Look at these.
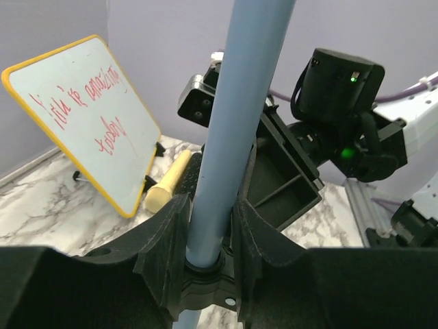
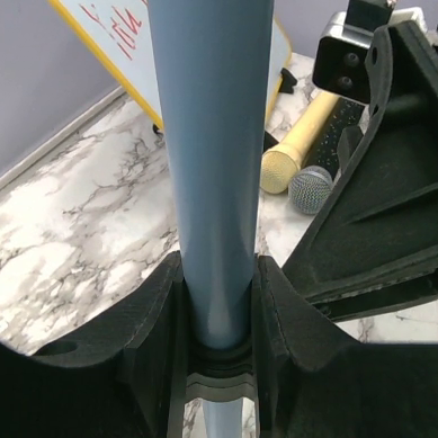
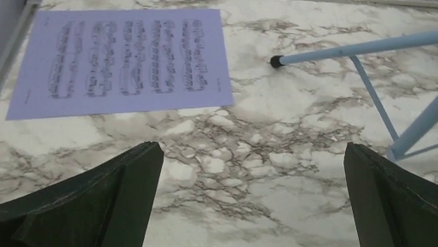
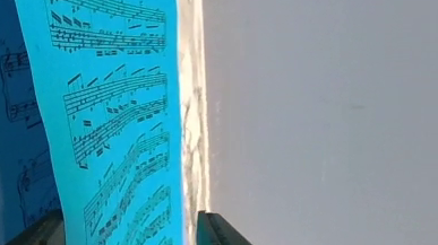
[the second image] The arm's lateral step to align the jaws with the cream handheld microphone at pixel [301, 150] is 3 in to the right.
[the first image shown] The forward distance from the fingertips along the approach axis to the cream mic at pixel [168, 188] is 9 in.
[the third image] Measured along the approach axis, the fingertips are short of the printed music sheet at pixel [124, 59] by 12 in.
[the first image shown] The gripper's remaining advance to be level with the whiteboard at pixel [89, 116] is 11 in.
